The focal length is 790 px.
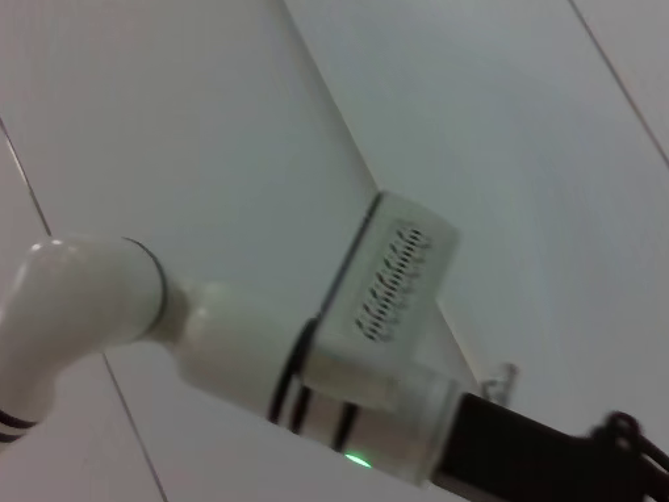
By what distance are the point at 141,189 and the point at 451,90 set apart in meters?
0.372

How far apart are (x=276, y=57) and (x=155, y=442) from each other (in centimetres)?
52.0

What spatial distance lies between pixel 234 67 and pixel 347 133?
0.557 ft

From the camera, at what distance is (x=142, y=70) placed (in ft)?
3.197

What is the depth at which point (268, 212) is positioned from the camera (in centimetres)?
98.1

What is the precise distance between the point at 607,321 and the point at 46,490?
573mm

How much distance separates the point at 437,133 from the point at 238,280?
0.291 m

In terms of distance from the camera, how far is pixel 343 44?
1.041 m

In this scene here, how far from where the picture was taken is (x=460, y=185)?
36.56 inches

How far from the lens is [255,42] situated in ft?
3.458

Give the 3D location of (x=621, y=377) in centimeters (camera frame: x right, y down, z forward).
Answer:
(28.7, 12.7, 79.8)

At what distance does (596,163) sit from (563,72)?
0.090 metres

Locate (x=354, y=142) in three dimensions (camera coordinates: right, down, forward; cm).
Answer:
(2.7, -14.6, 106.8)

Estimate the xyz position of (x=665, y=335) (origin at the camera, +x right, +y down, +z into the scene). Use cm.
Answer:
(30.5, 7.8, 73.2)

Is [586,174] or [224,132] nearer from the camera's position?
[586,174]

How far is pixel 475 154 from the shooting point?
888mm

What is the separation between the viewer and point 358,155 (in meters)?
1.065

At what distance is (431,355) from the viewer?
39.76 inches

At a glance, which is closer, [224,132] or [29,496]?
[29,496]

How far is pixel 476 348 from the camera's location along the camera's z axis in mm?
999

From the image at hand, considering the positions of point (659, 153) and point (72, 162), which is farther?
point (72, 162)
